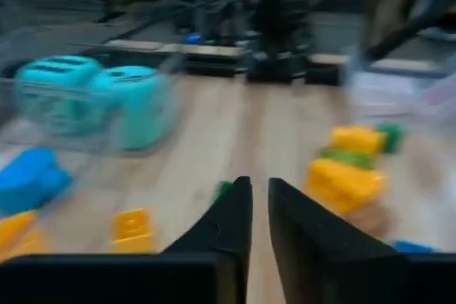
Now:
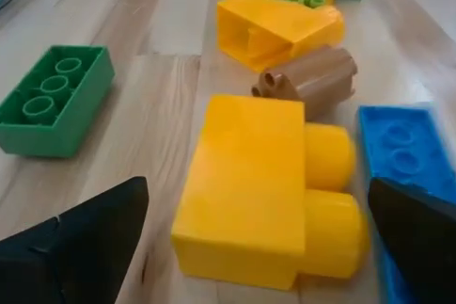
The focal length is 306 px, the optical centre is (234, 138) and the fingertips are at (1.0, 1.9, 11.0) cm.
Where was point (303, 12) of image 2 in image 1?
[359, 176]
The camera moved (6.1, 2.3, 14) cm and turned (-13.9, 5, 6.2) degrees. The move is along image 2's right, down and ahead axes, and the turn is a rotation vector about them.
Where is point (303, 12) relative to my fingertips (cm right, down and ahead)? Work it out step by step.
In image 1: (359, 176)
Lens distortion: small
Without the rotation = (359, 176) rotated by (13.9, -5, -6.2) degrees = (329, 89)
Shift in y = 89 - 12 = 77 px
Pixels from centre = 89 - 138 = -49 px
Depth = (focal length · move down - pixels from centre · move ahead) / shift = (306 · 2.3 - (-49) · 14) / 77 = (703.8 - (-686)) / 77 = 1389.8 / 77 = 18.0 cm
Right of the camera = (x - centre x) · depth / focal length = (303 - 234) · 18.0 / 306 = 4.1 cm
Down from the camera = (y - centre y) · depth / focal length = (12 - 138) · 18.0 / 306 = -7.4 cm
Offset = (right, down, depth) - fingertips = (4.1, -7.4, 18.0) - (1.0, 1.9, 11.0) = (3.1, -9.3, 7.0) cm
Would closing now pinch that exact spot? no
